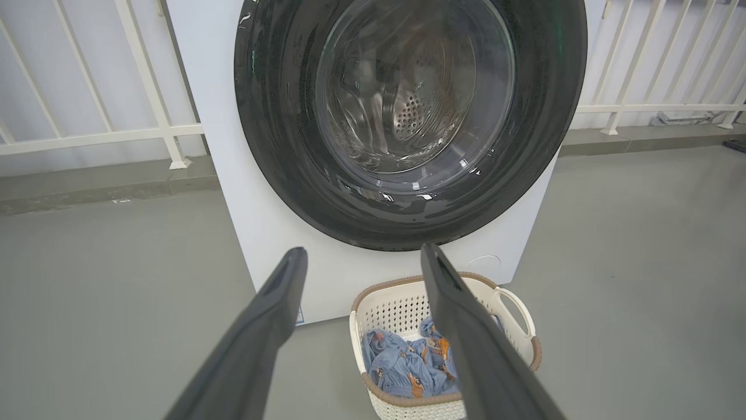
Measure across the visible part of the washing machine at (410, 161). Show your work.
Physical size: about 51.3 cm
Edges: (214, 161), (555, 161)
Apparent size = 555 - 214 = 341 px
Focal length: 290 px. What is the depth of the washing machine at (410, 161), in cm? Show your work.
Distance = focal length * physical size / apparent size = 290 * 51.3 / 341 = 43.6 cm
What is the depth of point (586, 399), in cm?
47.0
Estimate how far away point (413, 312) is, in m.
0.579
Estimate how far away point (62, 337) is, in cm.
56.6
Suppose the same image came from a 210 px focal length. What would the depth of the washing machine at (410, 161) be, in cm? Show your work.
Distance = focal length * physical size / apparent size = 210 * 51.3 / 341 = 31.6 cm
